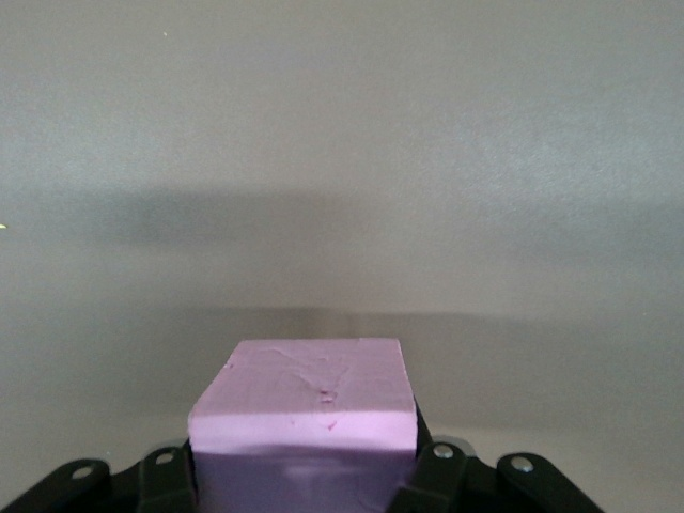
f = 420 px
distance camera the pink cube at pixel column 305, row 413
10.7 centimeters
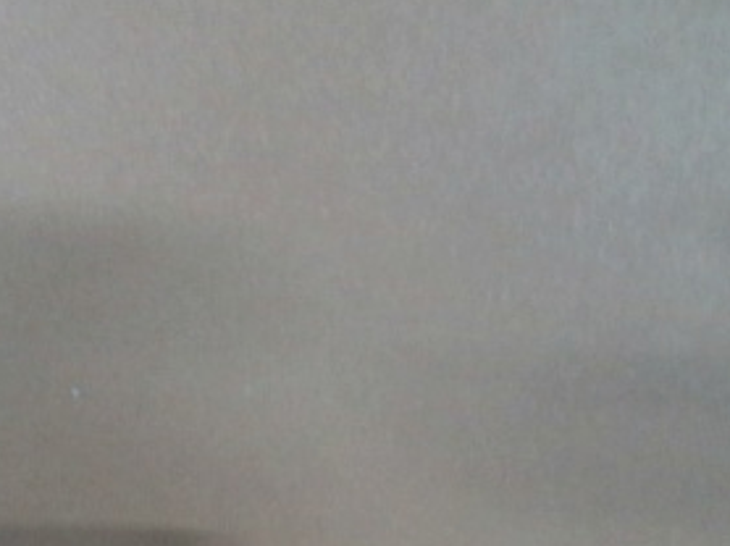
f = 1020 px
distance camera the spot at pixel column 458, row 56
20.1 centimeters
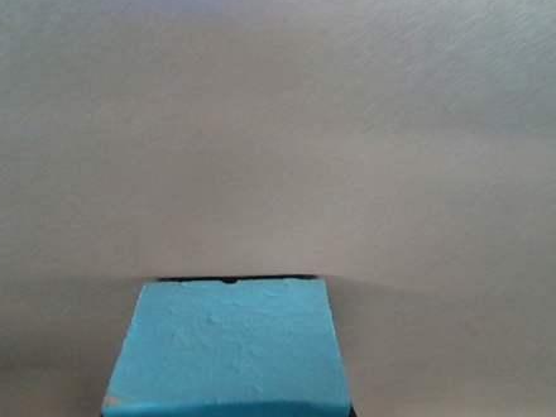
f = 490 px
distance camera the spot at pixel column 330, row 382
12.5 centimeters
